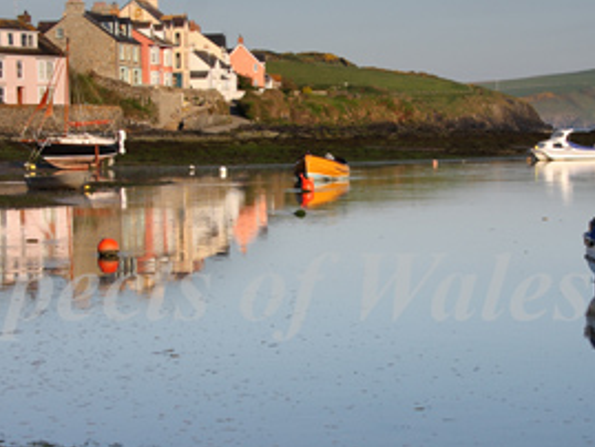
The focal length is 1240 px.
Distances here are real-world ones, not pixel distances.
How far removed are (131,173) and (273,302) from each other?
48038 mm

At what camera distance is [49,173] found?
66021 mm

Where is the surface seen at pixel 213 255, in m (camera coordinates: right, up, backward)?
(-2.05, -0.79, -30.57)

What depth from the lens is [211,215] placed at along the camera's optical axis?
42.3 meters

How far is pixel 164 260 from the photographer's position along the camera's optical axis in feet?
97.3

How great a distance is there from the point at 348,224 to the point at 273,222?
2.60m

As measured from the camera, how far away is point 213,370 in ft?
54.4

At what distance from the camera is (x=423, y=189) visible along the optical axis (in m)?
57.8

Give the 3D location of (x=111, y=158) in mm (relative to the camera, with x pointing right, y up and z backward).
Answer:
(-10232, 3585, -69362)

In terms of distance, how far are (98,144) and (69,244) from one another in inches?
1365

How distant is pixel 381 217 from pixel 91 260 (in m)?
15.2

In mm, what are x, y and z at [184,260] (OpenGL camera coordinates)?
(-2682, -876, -29795)

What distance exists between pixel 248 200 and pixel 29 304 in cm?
2866

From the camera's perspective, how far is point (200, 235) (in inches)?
1395

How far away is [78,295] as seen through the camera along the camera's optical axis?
2346cm

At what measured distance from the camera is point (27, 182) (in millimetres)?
59571

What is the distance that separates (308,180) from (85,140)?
1468cm

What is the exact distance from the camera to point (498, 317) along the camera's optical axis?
21.2 m
